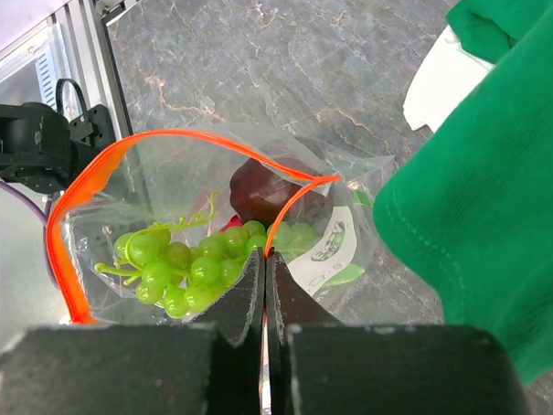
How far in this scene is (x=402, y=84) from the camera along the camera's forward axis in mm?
382

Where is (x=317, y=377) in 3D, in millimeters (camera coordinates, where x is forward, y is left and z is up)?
(31, -4, -15)

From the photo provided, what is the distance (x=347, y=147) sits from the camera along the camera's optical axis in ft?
1.28

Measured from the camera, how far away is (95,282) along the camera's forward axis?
8.57 inches

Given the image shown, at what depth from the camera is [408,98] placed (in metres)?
0.36

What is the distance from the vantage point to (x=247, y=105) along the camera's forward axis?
1.448 feet

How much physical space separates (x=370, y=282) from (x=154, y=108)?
362mm

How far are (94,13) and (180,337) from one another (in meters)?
0.68

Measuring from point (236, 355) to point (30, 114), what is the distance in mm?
423

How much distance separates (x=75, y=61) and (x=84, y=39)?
0.04 metres

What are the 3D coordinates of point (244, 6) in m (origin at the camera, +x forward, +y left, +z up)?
(0.465, 0.042, 0.262)

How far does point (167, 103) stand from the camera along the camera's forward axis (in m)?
0.48

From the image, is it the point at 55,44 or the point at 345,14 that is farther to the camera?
the point at 55,44

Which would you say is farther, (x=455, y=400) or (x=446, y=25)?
(x=446, y=25)

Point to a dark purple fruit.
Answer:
[262, 186]

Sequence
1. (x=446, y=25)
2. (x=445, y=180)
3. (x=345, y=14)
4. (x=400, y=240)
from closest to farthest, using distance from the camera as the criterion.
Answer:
(x=445, y=180) < (x=400, y=240) < (x=446, y=25) < (x=345, y=14)

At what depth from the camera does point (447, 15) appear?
36.5 cm

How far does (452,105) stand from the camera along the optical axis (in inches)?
13.25
